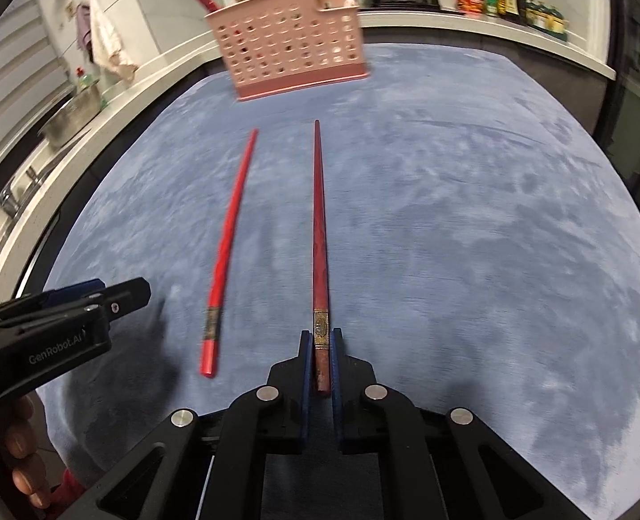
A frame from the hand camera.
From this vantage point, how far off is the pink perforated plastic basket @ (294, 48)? 27 centimetres
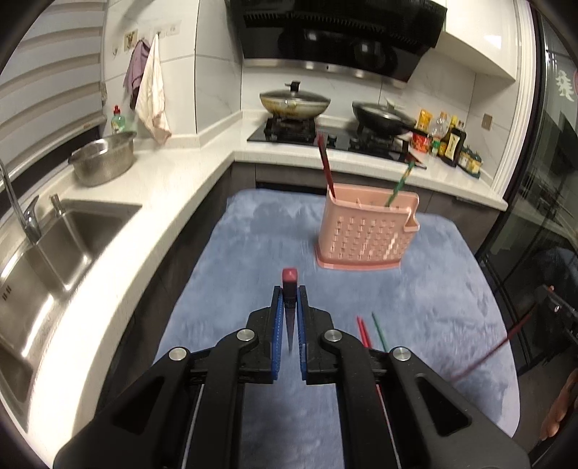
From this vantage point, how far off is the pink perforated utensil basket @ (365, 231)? 36 centimetres
